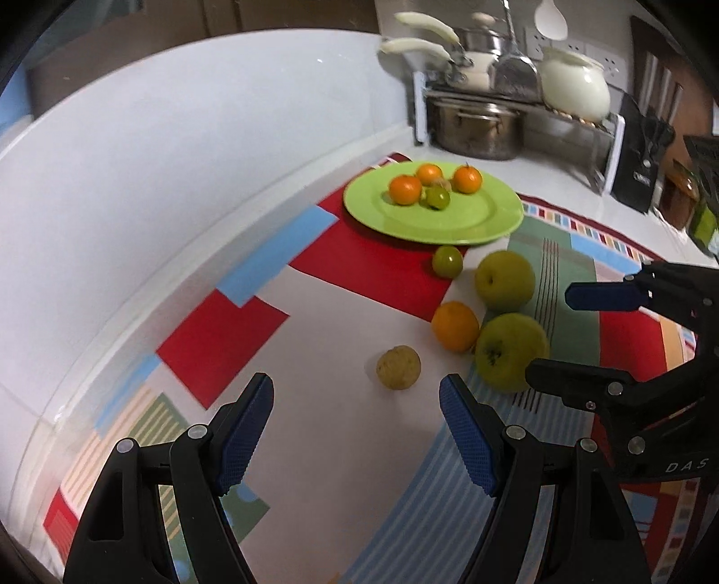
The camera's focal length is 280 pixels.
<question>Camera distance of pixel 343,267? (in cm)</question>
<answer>25.9 cm.</answer>
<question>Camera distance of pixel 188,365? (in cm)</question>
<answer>19.7 cm.</answer>
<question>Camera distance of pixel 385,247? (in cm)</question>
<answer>27.1 cm.</answer>
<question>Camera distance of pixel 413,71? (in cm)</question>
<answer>41.1 cm.</answer>
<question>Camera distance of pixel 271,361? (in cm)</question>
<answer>19.9 cm.</answer>
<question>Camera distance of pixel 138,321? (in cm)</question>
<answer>18.8 cm.</answer>
